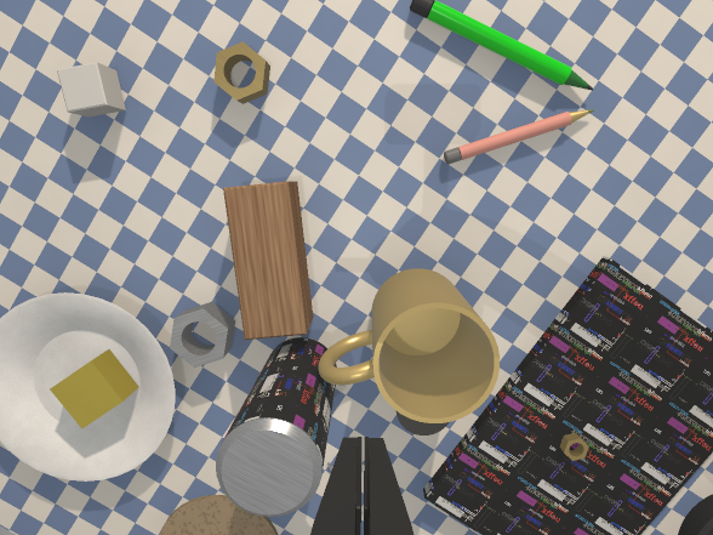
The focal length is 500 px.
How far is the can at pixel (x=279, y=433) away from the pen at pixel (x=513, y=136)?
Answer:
24.0 cm
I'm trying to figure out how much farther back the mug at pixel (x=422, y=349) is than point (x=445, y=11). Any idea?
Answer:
4.9 cm
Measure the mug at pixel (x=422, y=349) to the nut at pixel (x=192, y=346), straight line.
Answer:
16.9 cm
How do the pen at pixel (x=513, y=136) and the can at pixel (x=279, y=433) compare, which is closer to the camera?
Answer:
The can
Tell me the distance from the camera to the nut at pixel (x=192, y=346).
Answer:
36.3 cm
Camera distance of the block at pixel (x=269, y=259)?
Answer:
31.7 cm
